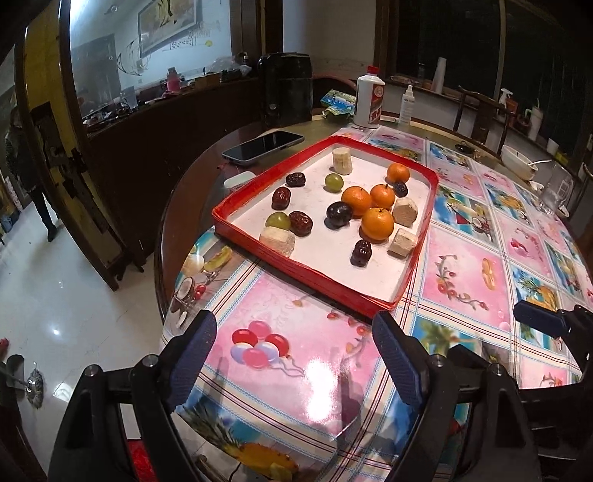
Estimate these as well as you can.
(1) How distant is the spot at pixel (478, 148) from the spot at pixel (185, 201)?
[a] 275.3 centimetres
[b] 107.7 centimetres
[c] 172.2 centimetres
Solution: [b]
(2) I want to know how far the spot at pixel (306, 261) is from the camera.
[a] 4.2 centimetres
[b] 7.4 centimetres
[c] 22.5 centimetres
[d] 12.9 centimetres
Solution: [c]
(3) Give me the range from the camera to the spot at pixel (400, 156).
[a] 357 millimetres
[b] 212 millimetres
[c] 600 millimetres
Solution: [a]
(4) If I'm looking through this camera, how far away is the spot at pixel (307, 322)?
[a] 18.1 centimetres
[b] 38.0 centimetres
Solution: [a]
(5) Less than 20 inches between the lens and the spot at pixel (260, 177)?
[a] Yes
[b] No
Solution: [a]
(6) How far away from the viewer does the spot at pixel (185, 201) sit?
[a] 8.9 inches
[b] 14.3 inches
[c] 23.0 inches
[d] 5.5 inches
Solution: [b]
